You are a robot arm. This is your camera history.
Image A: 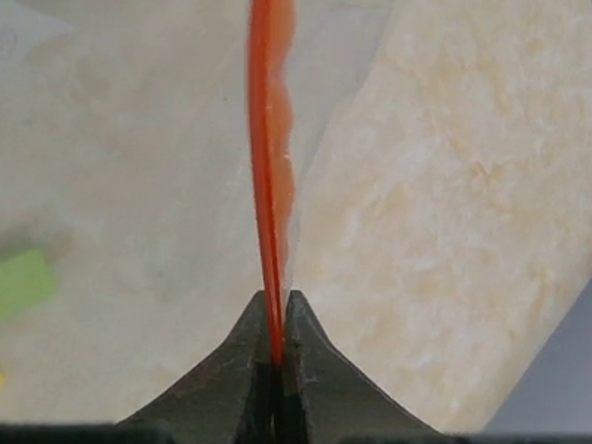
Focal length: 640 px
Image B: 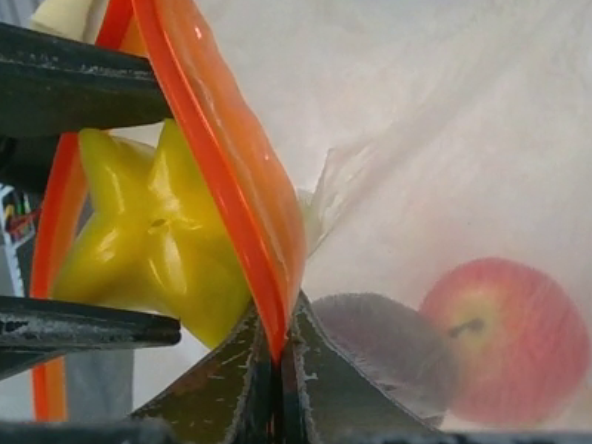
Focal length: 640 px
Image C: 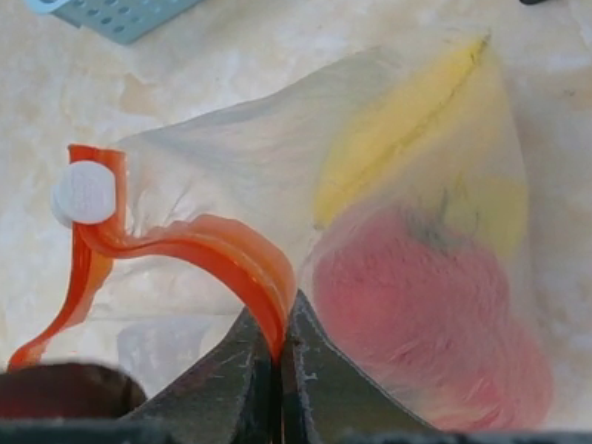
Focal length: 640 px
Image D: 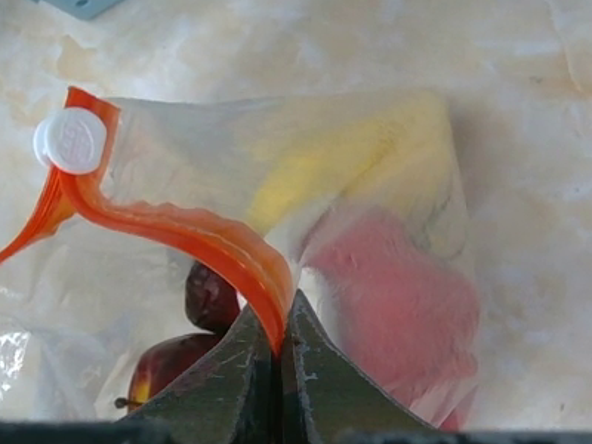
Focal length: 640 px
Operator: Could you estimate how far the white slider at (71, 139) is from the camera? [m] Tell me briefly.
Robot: About 0.141 m from the camera.
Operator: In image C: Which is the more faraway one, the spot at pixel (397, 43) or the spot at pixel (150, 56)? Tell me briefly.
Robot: The spot at pixel (150, 56) is the farther one.
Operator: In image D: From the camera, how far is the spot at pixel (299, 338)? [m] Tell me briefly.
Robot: 0.110 m or so.
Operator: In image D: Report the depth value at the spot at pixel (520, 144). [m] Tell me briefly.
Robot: Estimated at 0.358 m.
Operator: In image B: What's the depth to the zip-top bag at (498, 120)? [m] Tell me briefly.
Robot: Roughly 0.380 m.
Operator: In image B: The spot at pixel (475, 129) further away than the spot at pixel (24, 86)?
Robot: yep
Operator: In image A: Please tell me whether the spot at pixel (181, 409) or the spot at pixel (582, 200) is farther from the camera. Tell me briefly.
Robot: The spot at pixel (582, 200) is deeper.
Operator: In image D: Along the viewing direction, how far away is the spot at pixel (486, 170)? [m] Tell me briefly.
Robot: 0.362 m.
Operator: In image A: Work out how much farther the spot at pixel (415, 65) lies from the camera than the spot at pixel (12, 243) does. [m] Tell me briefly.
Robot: by 0.127 m
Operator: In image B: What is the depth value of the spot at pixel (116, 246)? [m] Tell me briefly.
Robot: Roughly 0.120 m from the viewpoint.
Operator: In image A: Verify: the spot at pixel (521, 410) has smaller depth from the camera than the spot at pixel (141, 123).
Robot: nope
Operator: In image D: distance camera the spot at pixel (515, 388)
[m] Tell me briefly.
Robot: It's roughly 0.349 m from the lens.
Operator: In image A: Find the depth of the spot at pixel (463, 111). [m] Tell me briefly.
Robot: The depth is 0.451 m.
